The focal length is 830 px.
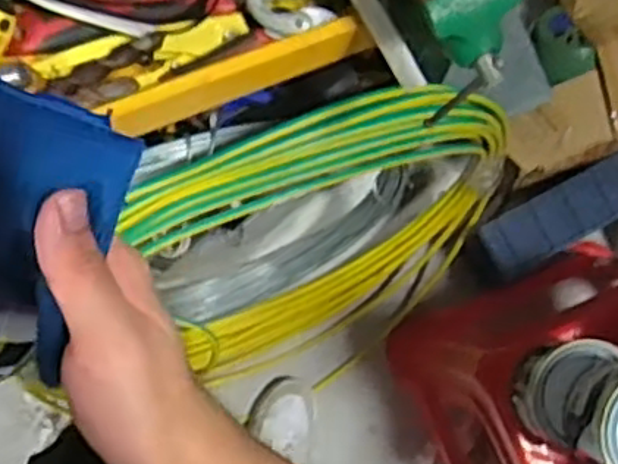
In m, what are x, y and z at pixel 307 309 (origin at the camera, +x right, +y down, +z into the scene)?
(0.000, 0.117, 1.261)

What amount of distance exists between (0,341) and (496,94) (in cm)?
85.7

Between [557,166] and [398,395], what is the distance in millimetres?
437

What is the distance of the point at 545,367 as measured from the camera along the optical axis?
2.424 feet

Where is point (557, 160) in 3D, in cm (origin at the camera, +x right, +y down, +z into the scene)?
(32.7, -9.5, 106.3)

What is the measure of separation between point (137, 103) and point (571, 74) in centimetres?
65.8

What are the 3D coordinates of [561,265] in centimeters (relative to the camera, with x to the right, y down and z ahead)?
(34.7, 4.5, 110.1)

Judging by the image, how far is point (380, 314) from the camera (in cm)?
127.4

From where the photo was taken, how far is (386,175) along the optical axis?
1.07 meters

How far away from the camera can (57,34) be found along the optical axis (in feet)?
2.04

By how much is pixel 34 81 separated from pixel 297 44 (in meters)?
0.18

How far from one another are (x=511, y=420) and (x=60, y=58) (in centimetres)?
53.6

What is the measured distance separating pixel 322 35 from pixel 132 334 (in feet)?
1.11

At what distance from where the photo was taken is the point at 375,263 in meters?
1.23

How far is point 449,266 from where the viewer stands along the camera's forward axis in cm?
123.8

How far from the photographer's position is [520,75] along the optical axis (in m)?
1.09

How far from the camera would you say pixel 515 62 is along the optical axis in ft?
3.59

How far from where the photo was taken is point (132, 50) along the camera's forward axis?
0.61 meters
